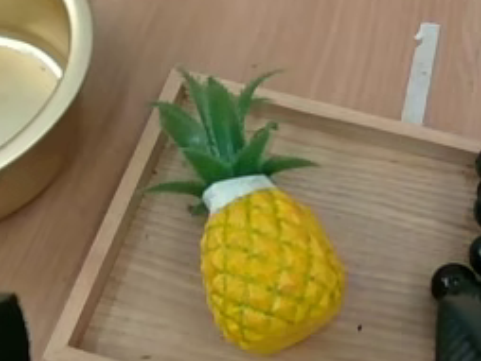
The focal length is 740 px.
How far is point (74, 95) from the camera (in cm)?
32.0
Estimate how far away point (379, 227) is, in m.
0.360
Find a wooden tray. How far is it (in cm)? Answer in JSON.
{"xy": [389, 189], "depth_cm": 37.1}
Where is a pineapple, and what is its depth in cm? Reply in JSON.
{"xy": [269, 265], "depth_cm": 28.6}
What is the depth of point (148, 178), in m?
0.365
